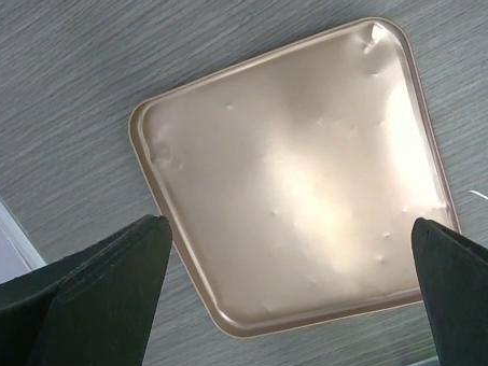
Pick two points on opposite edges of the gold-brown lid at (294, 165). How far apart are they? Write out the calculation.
Physical size ~ 18.9 cm
Opposite edges: (258, 57), (344, 315)
Size in pixels = sqrt((344 - 258)**2 + (315 - 57)**2) = 272 px
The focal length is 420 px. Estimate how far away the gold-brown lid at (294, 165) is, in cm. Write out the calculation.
Distance from the camera = focal length * physical size / size in pixels = 420 * 18.9 / 272 = 29.2 cm
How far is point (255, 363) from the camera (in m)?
0.333
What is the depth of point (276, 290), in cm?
30.8
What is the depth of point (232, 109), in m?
0.271
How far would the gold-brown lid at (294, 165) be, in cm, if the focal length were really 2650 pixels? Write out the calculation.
Distance from the camera = focal length * physical size / size in pixels = 2650 * 18.9 / 272 = 184.1 cm
